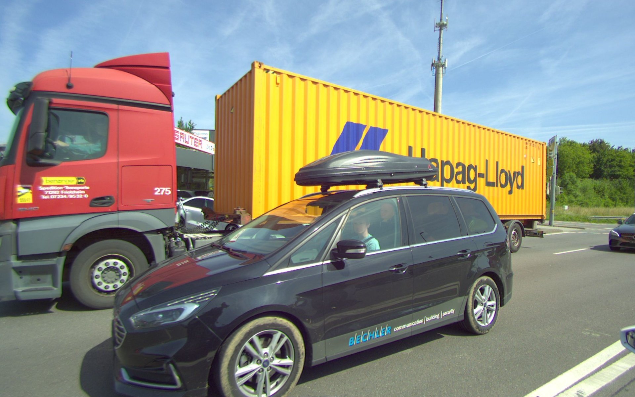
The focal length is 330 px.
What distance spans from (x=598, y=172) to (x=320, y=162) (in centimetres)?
9488

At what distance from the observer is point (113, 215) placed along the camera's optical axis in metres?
4.85

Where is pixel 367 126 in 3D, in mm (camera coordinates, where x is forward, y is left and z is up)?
(7523, -1103, 1661)

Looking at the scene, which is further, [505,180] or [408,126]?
[505,180]

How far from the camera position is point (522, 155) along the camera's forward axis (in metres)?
11.9

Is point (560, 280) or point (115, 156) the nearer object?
point (115, 156)

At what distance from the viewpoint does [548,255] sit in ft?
33.6

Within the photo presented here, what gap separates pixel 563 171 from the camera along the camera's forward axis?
64.3 m

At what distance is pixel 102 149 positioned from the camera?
4465mm

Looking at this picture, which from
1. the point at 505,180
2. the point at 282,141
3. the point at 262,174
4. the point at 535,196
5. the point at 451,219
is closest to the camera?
the point at 451,219

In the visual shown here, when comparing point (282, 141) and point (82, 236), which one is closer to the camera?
point (82, 236)

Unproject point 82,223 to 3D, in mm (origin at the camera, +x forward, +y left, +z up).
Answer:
(4663, 3401, -307)

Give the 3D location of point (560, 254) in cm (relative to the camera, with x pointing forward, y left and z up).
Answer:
(1041, -770, -164)

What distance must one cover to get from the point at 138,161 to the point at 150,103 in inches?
35.8

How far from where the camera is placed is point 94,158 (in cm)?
478

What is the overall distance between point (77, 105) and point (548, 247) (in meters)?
14.5

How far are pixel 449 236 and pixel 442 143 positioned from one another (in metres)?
5.65

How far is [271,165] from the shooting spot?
266 inches

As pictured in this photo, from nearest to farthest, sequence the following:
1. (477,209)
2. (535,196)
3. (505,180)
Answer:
(477,209) < (505,180) < (535,196)

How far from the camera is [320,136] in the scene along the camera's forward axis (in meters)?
6.76

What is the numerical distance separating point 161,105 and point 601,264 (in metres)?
11.1

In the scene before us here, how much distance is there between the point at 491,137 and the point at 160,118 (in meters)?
9.83

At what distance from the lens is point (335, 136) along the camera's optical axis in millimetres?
6988
